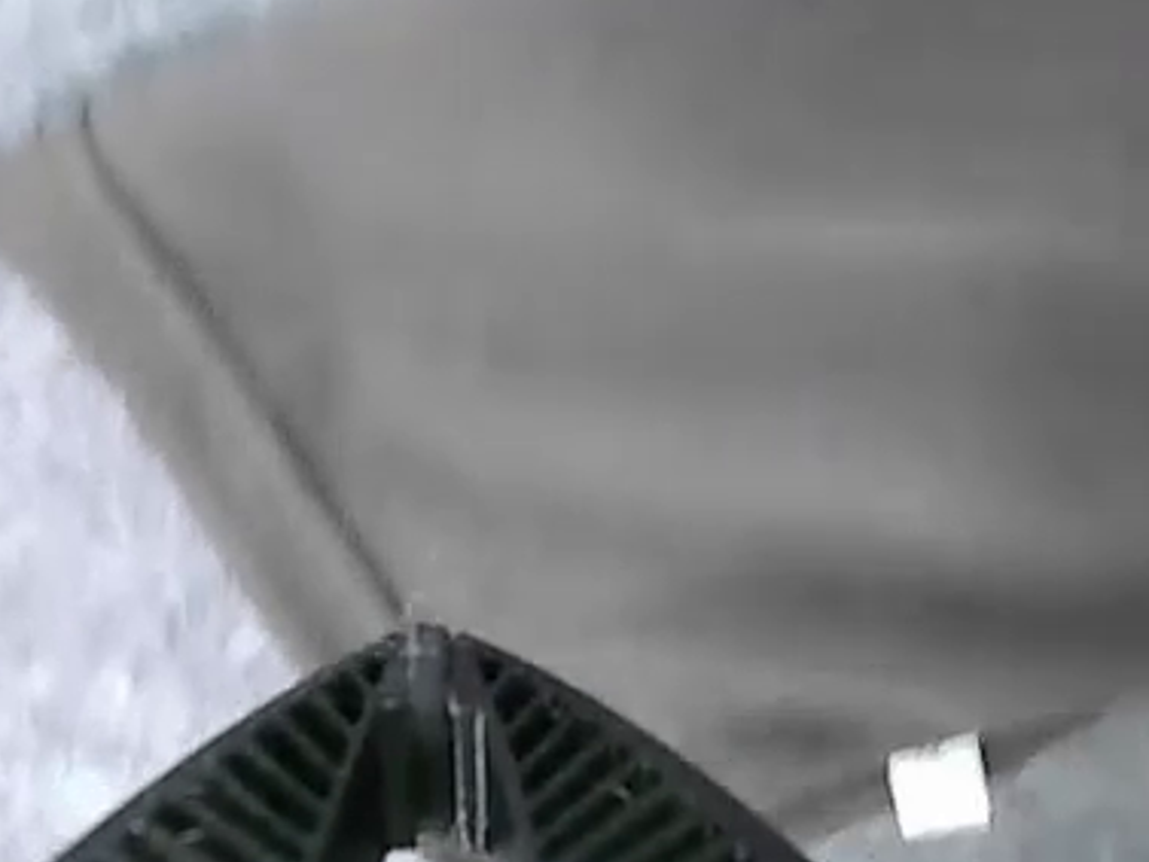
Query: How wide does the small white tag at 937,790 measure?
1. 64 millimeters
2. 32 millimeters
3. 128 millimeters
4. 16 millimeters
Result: 4.
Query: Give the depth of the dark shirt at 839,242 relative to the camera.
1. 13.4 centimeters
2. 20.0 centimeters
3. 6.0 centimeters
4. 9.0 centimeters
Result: 2.
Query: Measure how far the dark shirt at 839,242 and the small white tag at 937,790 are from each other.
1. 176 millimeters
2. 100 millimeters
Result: 2.
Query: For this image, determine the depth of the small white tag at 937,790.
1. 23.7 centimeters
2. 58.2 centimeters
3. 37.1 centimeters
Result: 1.
